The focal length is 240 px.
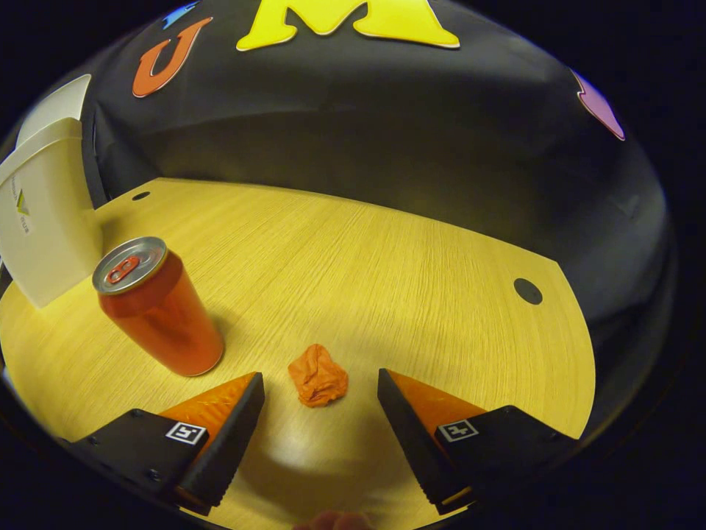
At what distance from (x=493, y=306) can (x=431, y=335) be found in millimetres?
103

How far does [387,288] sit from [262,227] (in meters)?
0.200

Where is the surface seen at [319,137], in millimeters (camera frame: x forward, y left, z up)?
(317, 45, 229)

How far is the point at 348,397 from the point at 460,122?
0.372 m

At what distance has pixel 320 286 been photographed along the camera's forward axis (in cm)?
23.8

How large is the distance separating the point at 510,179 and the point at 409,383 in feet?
1.130

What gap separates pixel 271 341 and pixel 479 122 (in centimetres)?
38.3

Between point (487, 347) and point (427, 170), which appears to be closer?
point (487, 347)

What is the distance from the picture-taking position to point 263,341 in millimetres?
176

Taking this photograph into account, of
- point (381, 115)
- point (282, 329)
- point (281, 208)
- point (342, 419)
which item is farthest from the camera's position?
point (281, 208)

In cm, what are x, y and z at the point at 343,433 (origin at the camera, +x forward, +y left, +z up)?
(12.2, 0.2, -13.1)

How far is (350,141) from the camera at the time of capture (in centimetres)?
31.4

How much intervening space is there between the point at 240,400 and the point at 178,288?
0.077 meters

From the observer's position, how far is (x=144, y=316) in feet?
0.269

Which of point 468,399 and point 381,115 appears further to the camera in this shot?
point 381,115

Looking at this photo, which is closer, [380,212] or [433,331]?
[433,331]

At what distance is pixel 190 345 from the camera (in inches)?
4.61

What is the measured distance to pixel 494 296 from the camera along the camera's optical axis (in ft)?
0.834

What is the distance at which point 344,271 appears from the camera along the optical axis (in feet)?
0.852

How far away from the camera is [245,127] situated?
31.8 centimetres

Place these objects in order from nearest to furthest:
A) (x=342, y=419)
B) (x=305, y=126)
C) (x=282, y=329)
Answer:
(x=342, y=419), (x=282, y=329), (x=305, y=126)

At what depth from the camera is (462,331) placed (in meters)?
0.208

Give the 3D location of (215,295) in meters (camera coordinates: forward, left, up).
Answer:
(0.207, 0.139, -0.035)
